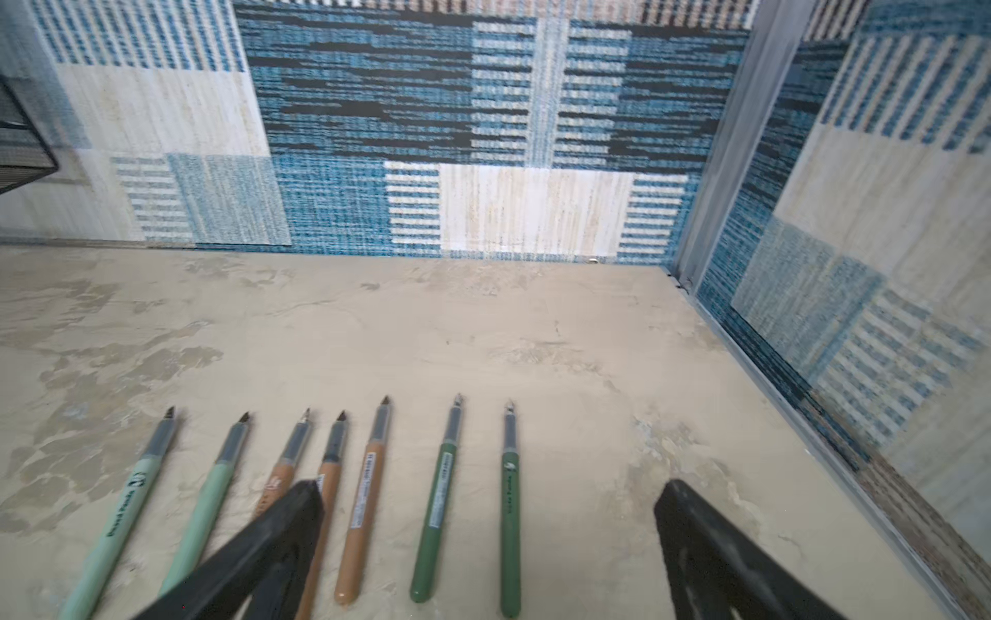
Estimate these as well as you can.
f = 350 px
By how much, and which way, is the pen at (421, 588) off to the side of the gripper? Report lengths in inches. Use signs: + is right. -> -1.3
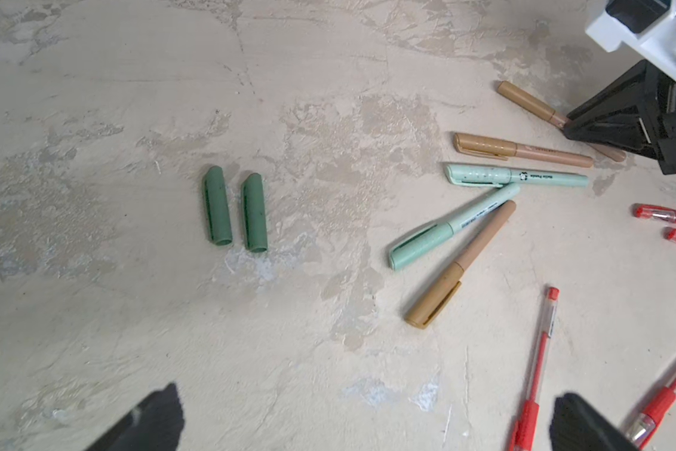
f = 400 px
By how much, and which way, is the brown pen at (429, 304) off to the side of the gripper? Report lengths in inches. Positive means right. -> 2.0
